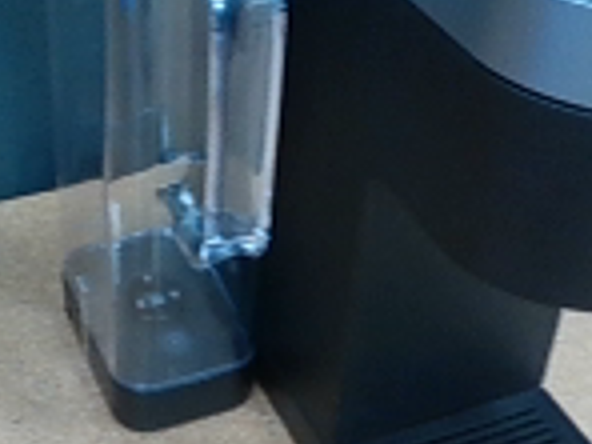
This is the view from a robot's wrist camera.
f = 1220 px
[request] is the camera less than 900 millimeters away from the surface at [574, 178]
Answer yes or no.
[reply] Yes.
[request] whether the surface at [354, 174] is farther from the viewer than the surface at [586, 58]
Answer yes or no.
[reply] Yes.
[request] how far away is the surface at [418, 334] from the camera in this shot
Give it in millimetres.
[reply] Around 549 millimeters.
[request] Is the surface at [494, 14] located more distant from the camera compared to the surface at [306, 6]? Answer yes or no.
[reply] No.
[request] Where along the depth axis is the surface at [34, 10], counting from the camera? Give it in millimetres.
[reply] Around 691 millimeters.
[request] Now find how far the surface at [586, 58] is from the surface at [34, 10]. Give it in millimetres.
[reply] Around 411 millimeters.
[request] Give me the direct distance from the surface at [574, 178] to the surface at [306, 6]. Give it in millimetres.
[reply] Around 149 millimeters.
